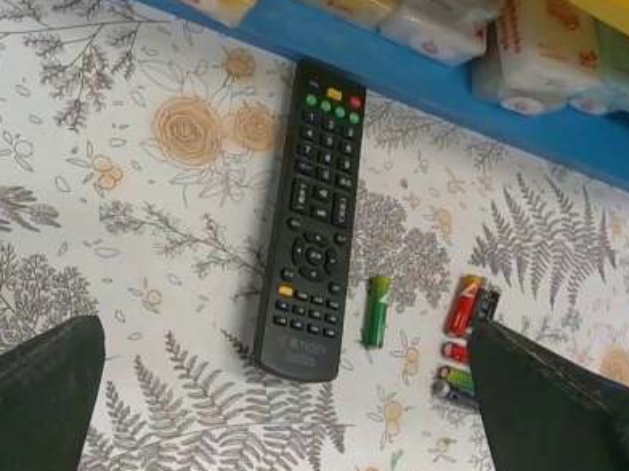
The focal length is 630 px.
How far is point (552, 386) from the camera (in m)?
0.102
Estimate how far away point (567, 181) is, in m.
0.483
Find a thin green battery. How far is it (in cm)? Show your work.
Position in the image: (377, 284)
Endpoints: (372, 347), (381, 274)
Span in pixels = √((381 − 372)² + (347 − 274)²) = 74 px
Physical span ≈ 4.3 cm
Depth = focal length × physical span ÷ span in pixels = 630 × 4.3 ÷ 74 = 36.6 cm
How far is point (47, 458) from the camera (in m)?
0.117
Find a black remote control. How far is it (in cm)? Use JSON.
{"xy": [299, 330], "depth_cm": 32.2}
